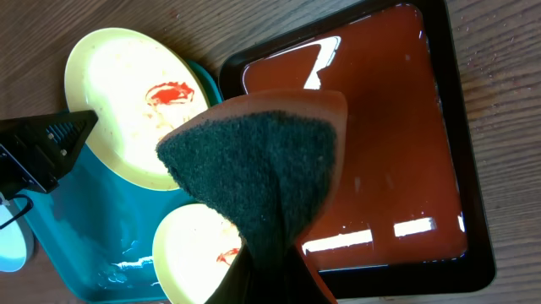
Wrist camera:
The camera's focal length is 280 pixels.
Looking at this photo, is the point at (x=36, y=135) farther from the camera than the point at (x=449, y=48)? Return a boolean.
True
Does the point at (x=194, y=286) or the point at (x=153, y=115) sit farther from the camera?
The point at (x=194, y=286).
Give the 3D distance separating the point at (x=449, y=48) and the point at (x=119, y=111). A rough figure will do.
34 cm.
